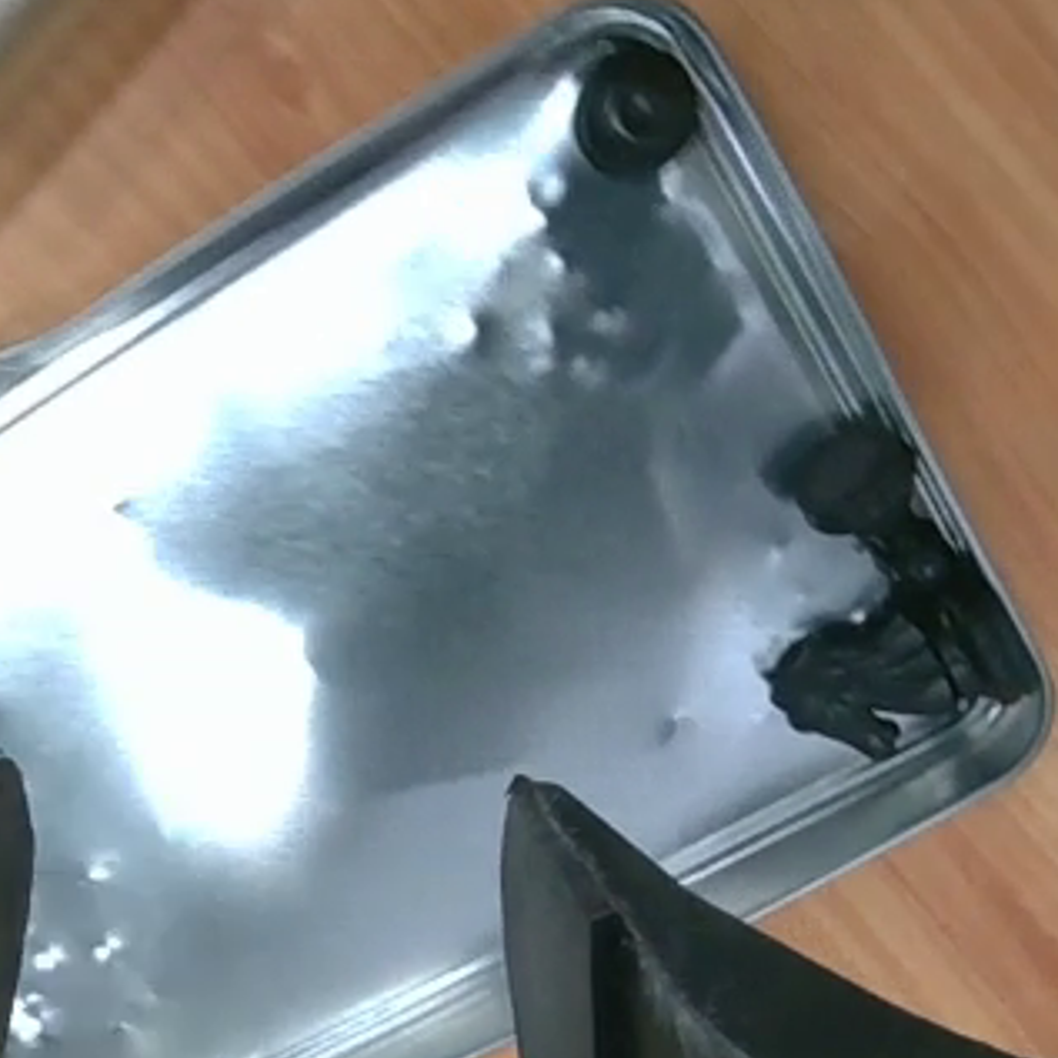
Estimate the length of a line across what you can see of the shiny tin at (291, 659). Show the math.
Physical span ≈ 12.2 cm
Endpoints: (84, 315), (506, 1015)
Span in the image = sqrt((506 - 84)^2 + (1015 - 315)^2) = 817 px
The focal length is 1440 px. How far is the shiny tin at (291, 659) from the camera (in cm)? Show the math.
Depth = focal length * physical span / span in the image = 1440 * 12.2 / 817 = 21.5 cm
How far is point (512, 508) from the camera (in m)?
0.202
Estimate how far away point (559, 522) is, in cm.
20.1
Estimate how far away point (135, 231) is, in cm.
19.6
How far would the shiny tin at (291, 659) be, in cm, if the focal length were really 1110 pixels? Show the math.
Depth = focal length * physical span / span in the image = 1110 * 12.2 / 817 = 16.6 cm
